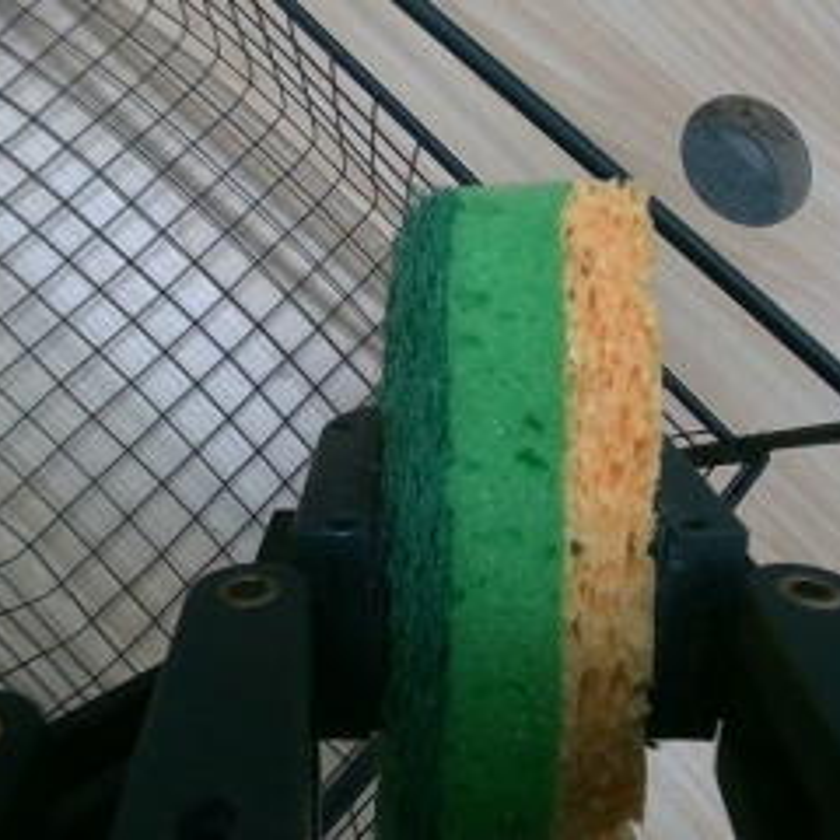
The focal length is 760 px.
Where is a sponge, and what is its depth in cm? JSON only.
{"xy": [523, 355], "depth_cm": 7.1}
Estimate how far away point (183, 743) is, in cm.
5.4
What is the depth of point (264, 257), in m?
0.228
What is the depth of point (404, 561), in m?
0.075
